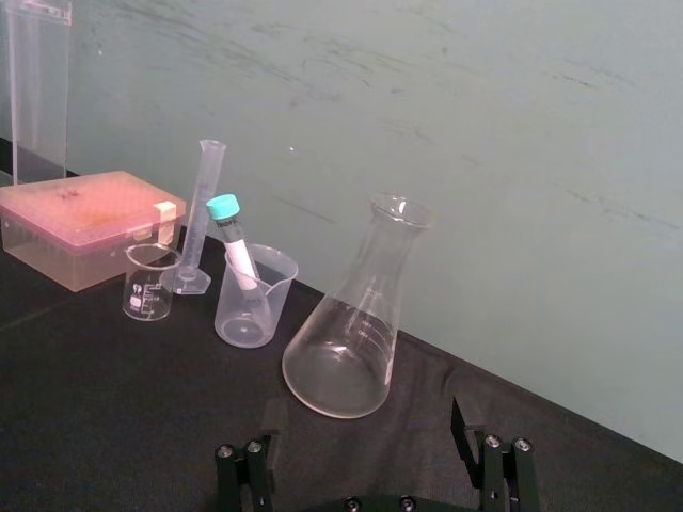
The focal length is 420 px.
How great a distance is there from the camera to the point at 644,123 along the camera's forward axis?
19.99 inches

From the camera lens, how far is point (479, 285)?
644 mm

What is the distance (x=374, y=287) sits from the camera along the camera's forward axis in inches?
10.92

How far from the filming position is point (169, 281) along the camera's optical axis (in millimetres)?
318

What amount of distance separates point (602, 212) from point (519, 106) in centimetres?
18.0

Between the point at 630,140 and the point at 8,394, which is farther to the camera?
the point at 630,140

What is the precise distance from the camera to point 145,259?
33.8cm

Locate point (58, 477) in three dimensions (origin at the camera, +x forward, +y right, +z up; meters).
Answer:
(0.209, -0.145, -0.108)

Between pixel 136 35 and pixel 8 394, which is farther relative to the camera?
pixel 136 35

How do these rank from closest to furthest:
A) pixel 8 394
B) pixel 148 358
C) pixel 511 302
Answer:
pixel 8 394 < pixel 148 358 < pixel 511 302

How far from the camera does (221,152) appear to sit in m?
0.325

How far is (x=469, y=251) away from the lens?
63.3cm

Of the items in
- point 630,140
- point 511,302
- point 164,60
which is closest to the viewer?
point 630,140

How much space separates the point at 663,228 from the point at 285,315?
49.8 cm

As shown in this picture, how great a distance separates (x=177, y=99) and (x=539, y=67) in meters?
0.569

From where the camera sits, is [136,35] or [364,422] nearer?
[364,422]

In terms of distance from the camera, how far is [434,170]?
2.006 feet

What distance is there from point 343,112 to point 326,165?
85 mm

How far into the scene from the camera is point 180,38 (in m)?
0.679

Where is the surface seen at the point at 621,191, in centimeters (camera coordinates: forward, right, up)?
(54.0, 35.7, 9.3)

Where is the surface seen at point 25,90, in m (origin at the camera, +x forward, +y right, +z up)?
(0.332, -0.256, 0.138)

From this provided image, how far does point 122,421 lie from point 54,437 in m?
0.033

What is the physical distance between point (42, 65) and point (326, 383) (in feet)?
1.113
